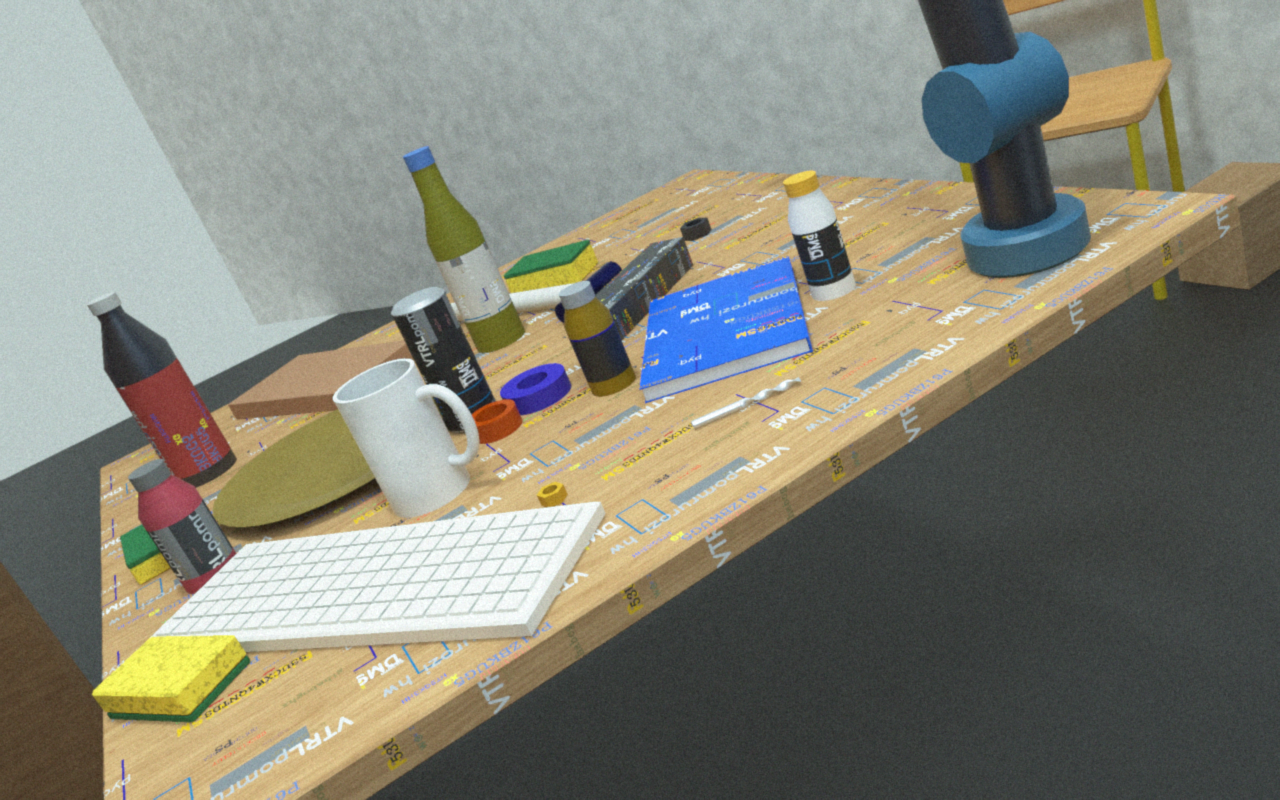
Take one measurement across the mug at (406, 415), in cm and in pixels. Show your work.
Physical size ≈ 13.1 cm
Opposite edges: (379, 365), (451, 499)
Apparent size = √((451 - 379)² + (499 - 365)²) = 152 px
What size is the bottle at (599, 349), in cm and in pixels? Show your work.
Physical size ≈ 10.6 cm
Opposite edges: (572, 284), (617, 392)
Apparent size = √((617 - 572)² + (392 - 284)²) = 117 px
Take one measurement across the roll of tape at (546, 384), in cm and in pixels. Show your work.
Physical size ≈ 5.6 cm
Opposite edges: (512, 399), (567, 376)
Apparent size = √((567 - 512)² + (399 - 376)²) = 60 px
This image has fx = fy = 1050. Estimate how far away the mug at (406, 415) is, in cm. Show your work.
Depth = focal length · physical size / apparent size = 1050 · 13.1 / 152 = 90.5 cm
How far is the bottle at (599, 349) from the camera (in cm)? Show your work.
Depth = focal length · physical size / apparent size = 1050 · 10.6 / 117 = 95.1 cm
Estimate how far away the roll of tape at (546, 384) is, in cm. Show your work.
Depth = focal length · physical size / apparent size = 1050 · 5.6 / 60 = 98.0 cm
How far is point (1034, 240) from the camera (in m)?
0.842
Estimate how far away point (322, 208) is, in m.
4.996
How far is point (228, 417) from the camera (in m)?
1.334
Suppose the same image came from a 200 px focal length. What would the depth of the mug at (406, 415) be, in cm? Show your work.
Depth = focal length · physical size / apparent size = 200 · 13.1 / 152 = 17.2 cm
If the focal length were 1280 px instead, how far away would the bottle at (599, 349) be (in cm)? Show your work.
Depth = focal length · physical size / apparent size = 1280 · 10.6 / 117 = 116.0 cm
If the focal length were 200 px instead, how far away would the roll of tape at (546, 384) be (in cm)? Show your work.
Depth = focal length · physical size / apparent size = 200 · 5.6 / 60 = 18.7 cm
